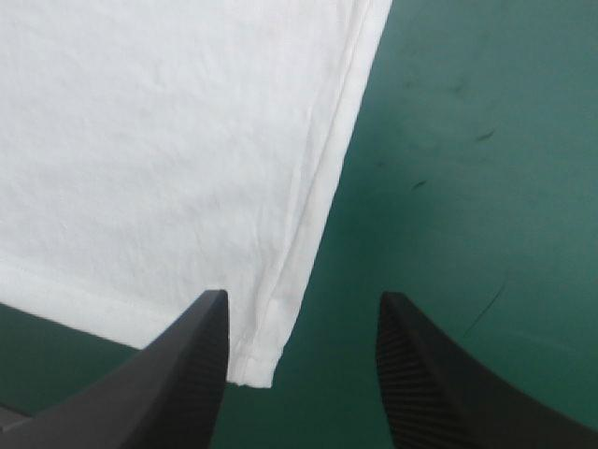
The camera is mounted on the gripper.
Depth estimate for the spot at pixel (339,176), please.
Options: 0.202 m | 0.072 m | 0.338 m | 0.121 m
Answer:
0.202 m
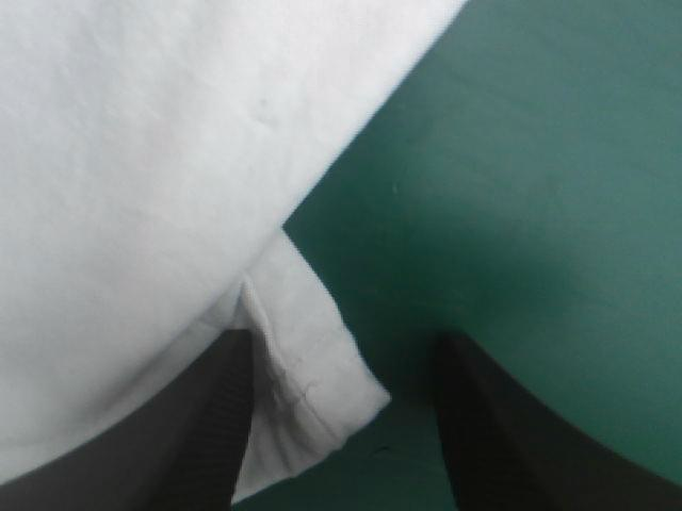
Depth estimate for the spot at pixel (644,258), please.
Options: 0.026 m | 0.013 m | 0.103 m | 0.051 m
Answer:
0.103 m
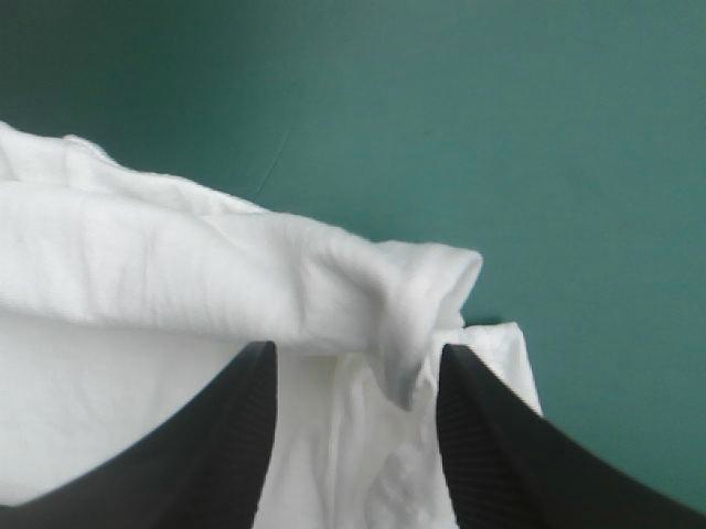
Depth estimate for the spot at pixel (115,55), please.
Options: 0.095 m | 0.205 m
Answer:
0.205 m
